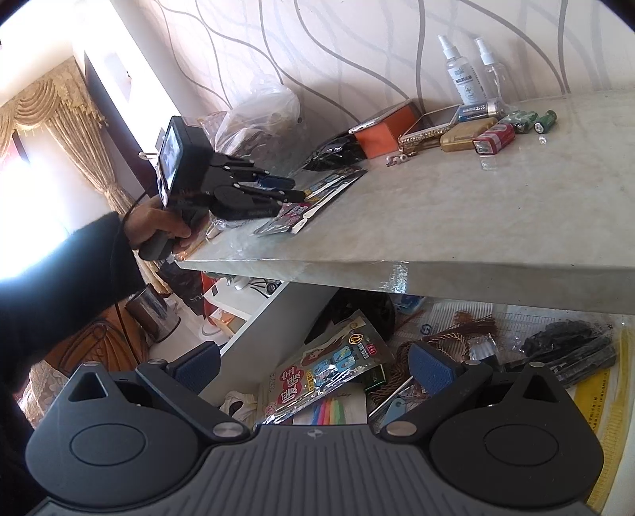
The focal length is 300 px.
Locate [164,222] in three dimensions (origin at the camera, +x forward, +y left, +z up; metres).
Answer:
(0.299, 0.171, 0.058)

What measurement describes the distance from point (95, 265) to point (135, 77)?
3.444 ft

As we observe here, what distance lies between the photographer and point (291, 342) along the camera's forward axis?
15.03 inches

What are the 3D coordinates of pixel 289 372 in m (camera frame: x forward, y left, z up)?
(0.340, 0.034, -0.116)

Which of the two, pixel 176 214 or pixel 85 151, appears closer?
pixel 176 214

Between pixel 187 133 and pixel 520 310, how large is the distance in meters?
0.350

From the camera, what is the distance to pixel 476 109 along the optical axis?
0.902 ft

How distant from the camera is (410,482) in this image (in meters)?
0.041

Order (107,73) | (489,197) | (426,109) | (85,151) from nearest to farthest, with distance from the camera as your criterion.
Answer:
(489,197) → (426,109) → (107,73) → (85,151)

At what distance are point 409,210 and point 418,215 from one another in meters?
0.017

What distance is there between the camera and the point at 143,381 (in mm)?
72

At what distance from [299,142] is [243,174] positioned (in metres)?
0.235

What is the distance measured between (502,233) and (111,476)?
18.2 cm

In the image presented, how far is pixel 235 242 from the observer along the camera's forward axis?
48.1 cm

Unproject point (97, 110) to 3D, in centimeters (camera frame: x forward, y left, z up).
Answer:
(168.2, 183.5, 136.9)

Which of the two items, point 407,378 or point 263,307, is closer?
point 407,378

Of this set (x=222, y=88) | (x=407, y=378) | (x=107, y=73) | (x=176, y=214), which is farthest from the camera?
(x=107, y=73)

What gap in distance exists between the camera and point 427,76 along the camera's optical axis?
38.1 centimetres

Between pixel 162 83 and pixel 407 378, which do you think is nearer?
pixel 407 378

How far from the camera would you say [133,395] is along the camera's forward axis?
72mm

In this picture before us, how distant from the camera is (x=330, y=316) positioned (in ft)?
1.306

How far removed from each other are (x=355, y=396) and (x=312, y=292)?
0.172m

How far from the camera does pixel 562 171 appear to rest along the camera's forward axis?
0.465ft
